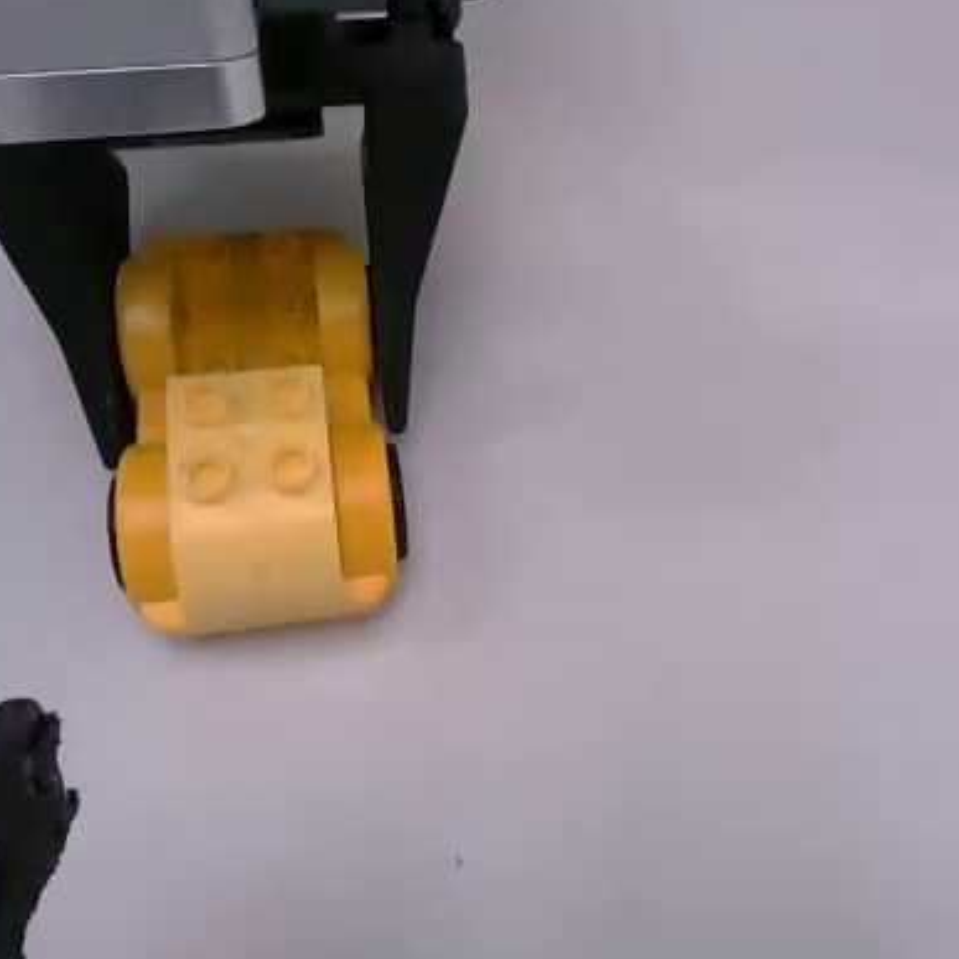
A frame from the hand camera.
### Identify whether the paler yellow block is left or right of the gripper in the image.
Left.

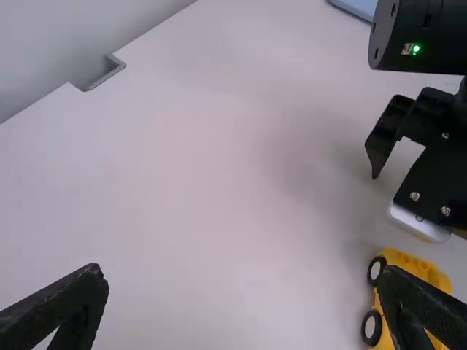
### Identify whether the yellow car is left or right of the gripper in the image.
Right.

